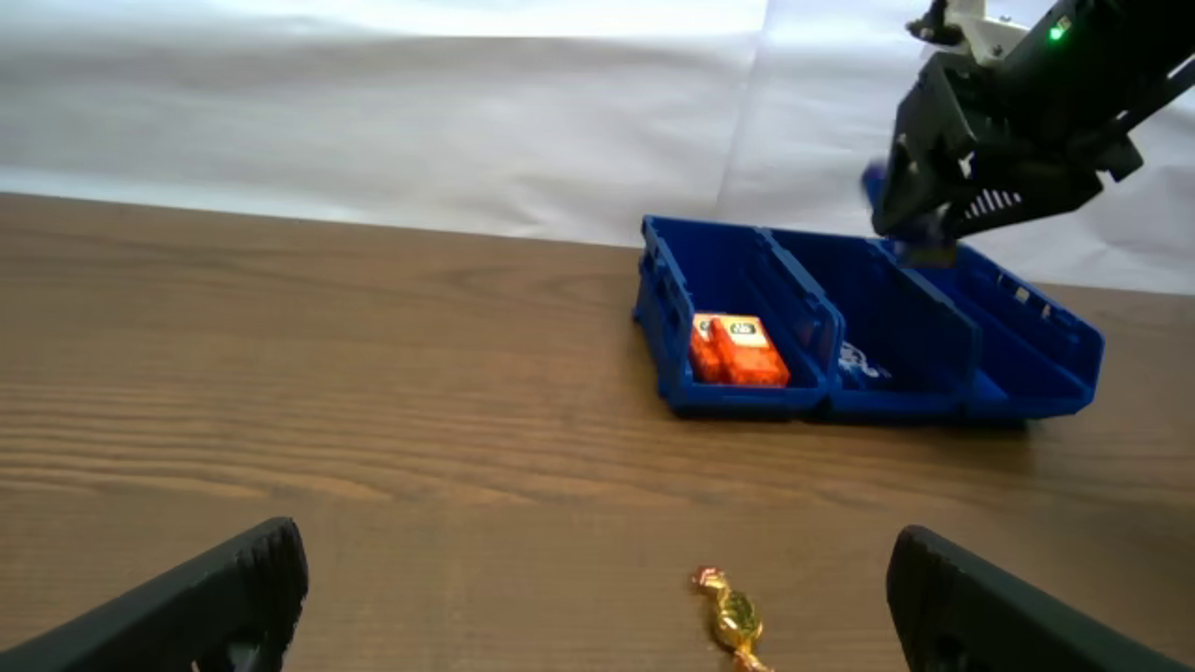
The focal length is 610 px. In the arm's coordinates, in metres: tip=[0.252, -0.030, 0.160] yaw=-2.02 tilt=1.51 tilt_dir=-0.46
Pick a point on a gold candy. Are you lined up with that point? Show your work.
Gold candy: pixel (736, 616)
Going straight down, the gripper lands: below the picture
Offset right in the picture ≈ 0.083 m
Offset up in the picture ≈ 0.108 m
Picture right, in the arm's axes = (cos(yaw), sin(yaw)) = (cos(-2.02), sin(-2.02)) = (-0.434, -0.901)
Picture up, in the arm's axes = (-sin(yaw), cos(yaw)) = (0.901, -0.434)
Move = offset right * picture right + offset up * picture up = 0.083 * (-0.434, -0.901) + 0.108 * (0.901, -0.434) = (0.061, -0.122) m
Target = tip + move = (0.252, -0.030) + (0.061, -0.122) = (0.313, -0.152) m
Length of the move = sqrt(0.061^2 + (-0.122)^2) = 0.136 m
Lined up (within 0.02 m)? 0.136 >= 0.02, so no
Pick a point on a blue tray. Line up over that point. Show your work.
Blue tray: pixel (964, 346)
Going straight down, the gripper lands: below the picture
Offset right in the picture ≈ 0.246 m
Offset up in the picture ≈ 0.287 m
Picture right, in the arm's axes = (cos(yaw), sin(yaw)) = (cos(-2.02), sin(-2.02)) = (-0.434, -0.901)
Picture up, in the arm's axes = (-sin(yaw), cos(yaw)) = (0.901, -0.434)
Move = offset right * picture right + offset up * picture up = 0.246 * (-0.434, -0.901) + 0.287 * (0.901, -0.434) = (0.152, -0.346) m
Target = tip + move = (0.252, -0.030) + (0.152, -0.346) = (0.404, -0.376) m
Length of the move = sqrt(0.152^2 + (-0.346)^2) = 0.378 m
Lined up already (within 0.02 m)? 0.378 >= 0.02, so no
